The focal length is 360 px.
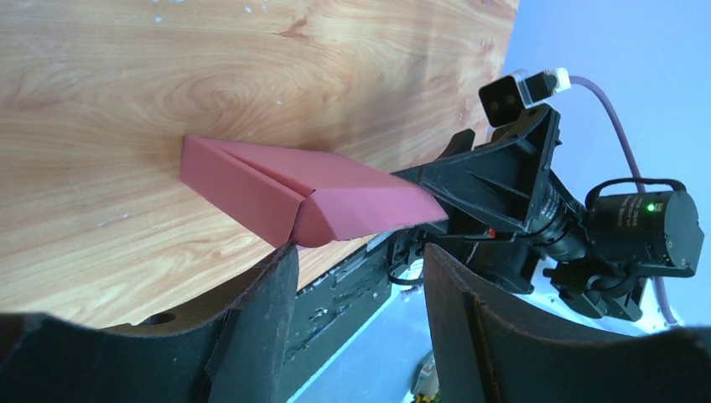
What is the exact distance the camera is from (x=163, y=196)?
0.181m

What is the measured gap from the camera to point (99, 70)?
0.462ft

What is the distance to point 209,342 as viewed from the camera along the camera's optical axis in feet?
0.209

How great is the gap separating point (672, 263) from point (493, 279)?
189mm

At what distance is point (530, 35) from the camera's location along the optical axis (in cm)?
63.2

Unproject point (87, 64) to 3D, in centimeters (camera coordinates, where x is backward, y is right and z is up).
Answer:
(-13.7, -10.5, 5.4)

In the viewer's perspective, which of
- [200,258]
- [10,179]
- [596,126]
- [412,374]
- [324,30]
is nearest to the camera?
[10,179]

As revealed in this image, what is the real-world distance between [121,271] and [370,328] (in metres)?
0.351

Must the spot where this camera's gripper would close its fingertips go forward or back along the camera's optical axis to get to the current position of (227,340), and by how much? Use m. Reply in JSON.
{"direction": "back", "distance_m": 0.077}

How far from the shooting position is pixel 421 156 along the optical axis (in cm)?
44.5

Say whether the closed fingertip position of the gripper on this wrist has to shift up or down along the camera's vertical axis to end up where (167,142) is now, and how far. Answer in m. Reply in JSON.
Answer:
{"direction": "up", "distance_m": 0.047}

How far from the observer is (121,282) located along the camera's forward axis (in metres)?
0.176

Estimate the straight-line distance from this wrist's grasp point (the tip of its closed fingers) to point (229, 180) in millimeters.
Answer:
68

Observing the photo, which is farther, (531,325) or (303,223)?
(303,223)

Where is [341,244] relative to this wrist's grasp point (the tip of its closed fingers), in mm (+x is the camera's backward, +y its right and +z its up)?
(-199, -18, -21)

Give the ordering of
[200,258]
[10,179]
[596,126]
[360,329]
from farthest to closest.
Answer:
[596,126], [360,329], [200,258], [10,179]

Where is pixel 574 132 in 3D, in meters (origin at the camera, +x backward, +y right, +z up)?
(-0.643, 0.380, 0.130)

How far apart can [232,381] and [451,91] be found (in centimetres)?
44.4

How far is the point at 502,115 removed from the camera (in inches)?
12.73

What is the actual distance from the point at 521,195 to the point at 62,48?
25.3 cm

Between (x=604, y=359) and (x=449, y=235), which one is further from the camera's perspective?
(x=449, y=235)

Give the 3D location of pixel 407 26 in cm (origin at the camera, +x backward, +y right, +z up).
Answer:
(-31.9, 4.0, 15.8)

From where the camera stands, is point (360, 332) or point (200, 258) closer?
point (200, 258)

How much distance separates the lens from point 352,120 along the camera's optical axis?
296 mm

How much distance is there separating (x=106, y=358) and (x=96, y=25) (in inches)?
5.68

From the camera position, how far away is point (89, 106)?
14.2cm

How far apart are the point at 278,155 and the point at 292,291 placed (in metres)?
0.088
